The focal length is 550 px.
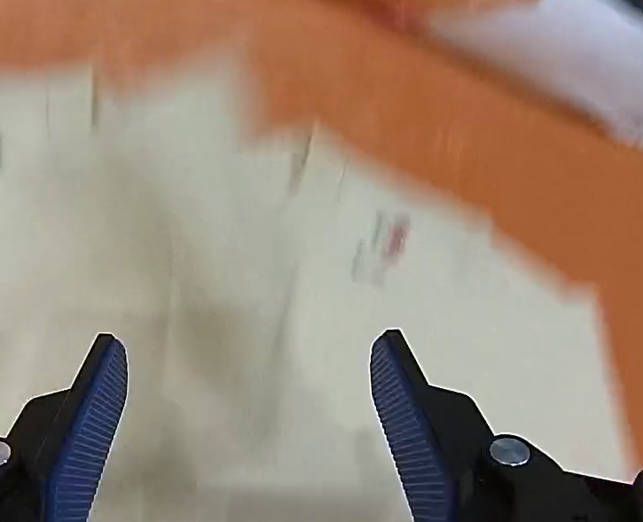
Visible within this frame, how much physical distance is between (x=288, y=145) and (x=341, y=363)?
15.9cm

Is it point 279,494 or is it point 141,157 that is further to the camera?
point 141,157

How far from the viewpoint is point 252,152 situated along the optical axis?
1.067 ft

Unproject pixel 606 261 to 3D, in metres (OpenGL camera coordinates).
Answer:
(0.265, -0.005, -0.461)

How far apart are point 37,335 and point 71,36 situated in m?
0.24

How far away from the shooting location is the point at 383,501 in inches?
8.24

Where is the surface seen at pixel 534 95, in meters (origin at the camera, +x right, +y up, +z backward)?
(0.304, 0.224, -0.705)

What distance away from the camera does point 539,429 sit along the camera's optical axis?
0.26 meters

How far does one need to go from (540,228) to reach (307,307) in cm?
26.3

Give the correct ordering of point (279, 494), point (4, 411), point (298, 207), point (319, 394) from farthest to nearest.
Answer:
1. point (298, 207)
2. point (319, 394)
3. point (279, 494)
4. point (4, 411)

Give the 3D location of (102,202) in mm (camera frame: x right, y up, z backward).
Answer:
(-104, 27, -246)

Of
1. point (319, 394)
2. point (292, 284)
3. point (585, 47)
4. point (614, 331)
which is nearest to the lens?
point (319, 394)

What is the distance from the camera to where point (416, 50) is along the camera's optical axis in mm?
603

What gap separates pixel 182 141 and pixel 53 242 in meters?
0.11

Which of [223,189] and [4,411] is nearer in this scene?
[4,411]

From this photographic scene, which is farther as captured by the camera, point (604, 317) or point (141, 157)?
point (604, 317)

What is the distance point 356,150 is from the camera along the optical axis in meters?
0.38

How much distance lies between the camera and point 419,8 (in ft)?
1.98

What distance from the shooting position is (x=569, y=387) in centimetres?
28.9

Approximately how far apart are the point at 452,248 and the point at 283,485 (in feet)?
0.61

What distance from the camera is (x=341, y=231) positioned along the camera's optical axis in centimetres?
30.4

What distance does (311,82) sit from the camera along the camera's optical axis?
42.3 cm

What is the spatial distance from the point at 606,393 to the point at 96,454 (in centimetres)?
30.2
